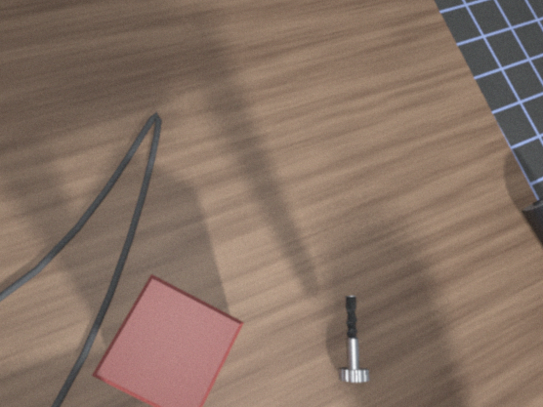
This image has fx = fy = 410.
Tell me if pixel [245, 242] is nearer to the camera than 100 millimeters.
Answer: No.
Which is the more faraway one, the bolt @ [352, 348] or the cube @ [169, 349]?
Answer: It's the bolt.
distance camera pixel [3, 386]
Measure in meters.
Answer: Its depth is about 0.169 meters.
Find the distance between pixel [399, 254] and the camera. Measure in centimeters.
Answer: About 22.3 centimeters.
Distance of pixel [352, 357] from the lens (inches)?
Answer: About 7.6 inches.
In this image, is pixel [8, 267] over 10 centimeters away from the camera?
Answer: Yes.
